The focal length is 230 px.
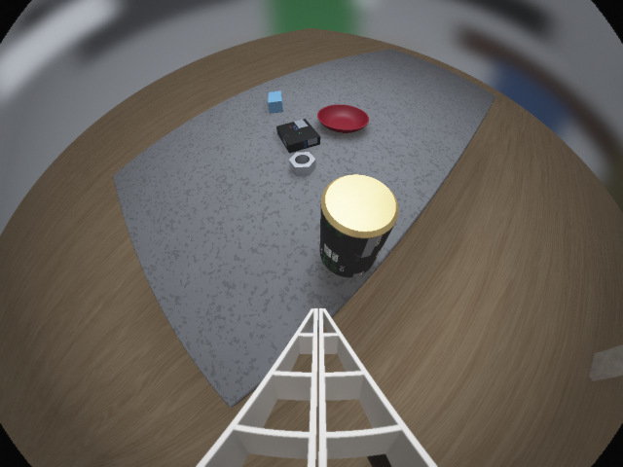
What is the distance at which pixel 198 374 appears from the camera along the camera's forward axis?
74.8 cm

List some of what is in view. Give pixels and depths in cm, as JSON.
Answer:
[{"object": "nut", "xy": [302, 159], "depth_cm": 37.6}, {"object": "bowl", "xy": [343, 118], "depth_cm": 45.5}, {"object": "block", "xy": [274, 102], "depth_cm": 45.6}, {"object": "box", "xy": [298, 135], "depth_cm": 39.6}, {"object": "can", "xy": [355, 223], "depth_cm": 19.0}]

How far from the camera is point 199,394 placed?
0.701 metres

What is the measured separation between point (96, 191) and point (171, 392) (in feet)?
5.945

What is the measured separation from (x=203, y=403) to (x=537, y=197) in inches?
102.25

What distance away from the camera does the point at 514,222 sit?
1.088 m

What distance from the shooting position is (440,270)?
0.960 m

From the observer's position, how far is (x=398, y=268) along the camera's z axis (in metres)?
0.978

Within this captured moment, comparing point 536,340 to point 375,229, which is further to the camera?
point 536,340

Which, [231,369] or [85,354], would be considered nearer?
[231,369]

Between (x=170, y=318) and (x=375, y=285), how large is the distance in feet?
2.761

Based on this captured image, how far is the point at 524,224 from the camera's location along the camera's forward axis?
3.537 ft

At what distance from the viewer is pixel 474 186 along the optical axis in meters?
1.236

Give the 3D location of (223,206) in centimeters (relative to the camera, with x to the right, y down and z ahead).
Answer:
(-14.1, -4.3, 34.2)

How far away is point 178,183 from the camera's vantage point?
376 millimetres

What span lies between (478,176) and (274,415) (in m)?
1.852

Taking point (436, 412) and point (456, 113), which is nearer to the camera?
point (456, 113)

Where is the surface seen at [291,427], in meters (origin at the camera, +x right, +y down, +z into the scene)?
(-0.077, 0.750, 0.648)
